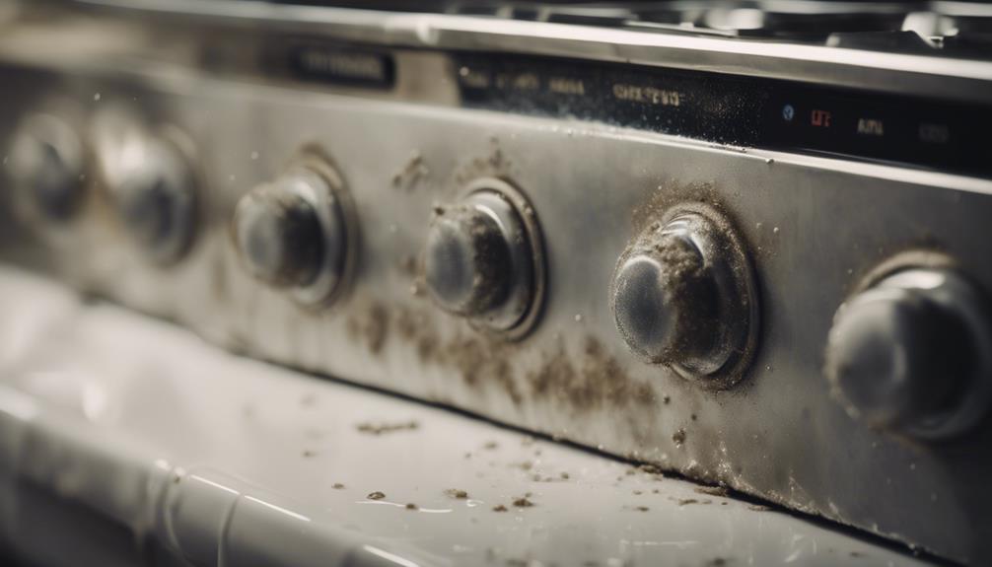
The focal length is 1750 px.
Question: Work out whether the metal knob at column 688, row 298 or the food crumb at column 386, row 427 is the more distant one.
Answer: The food crumb.

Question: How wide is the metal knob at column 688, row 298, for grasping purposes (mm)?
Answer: 50 mm.

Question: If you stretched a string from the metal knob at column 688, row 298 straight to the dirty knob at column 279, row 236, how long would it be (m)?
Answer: 0.161 m.

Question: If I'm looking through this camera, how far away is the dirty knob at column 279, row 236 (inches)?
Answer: 23.0 in.

